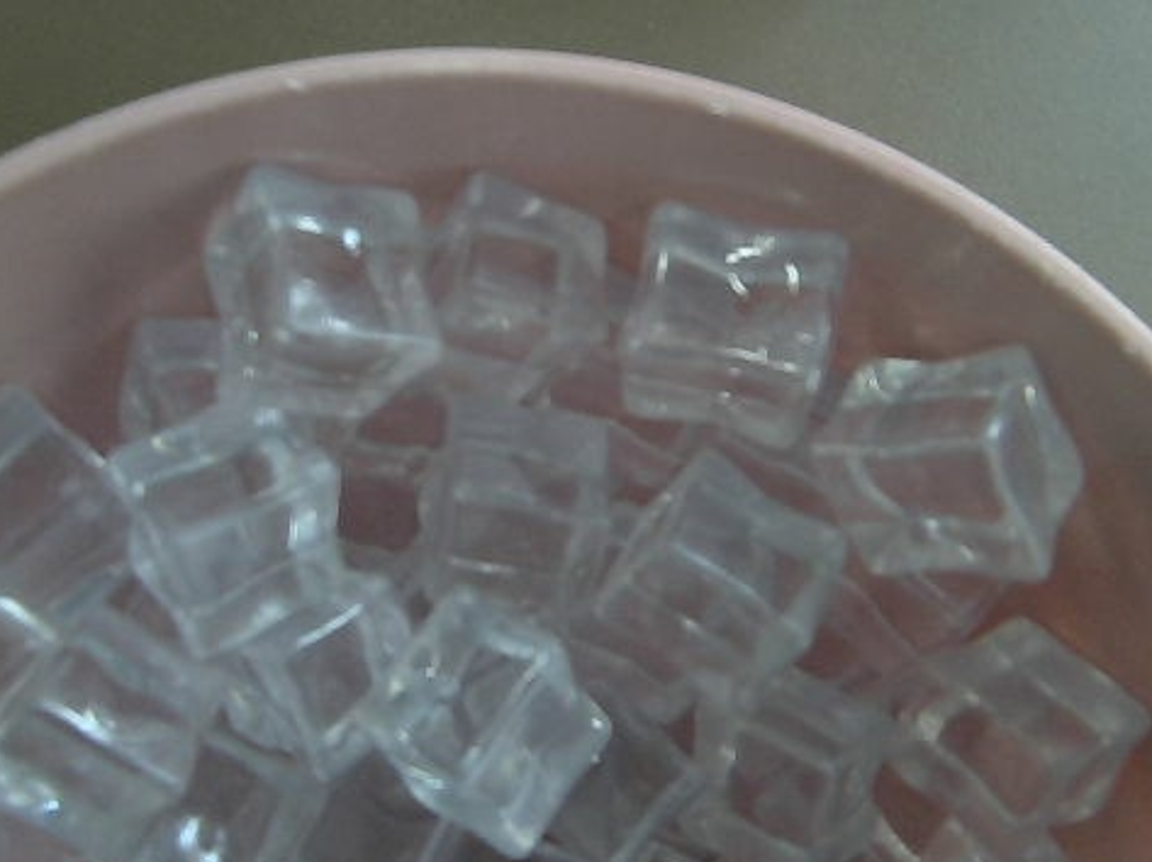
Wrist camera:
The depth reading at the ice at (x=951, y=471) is 13.8 cm.
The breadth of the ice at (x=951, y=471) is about 3.0 cm.
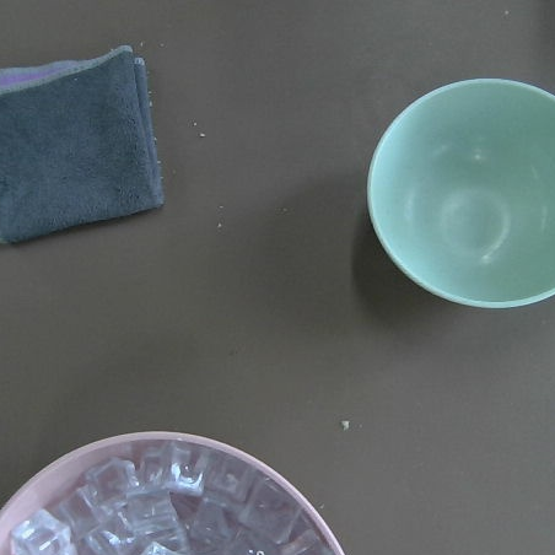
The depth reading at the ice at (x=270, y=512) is 28.0 cm.
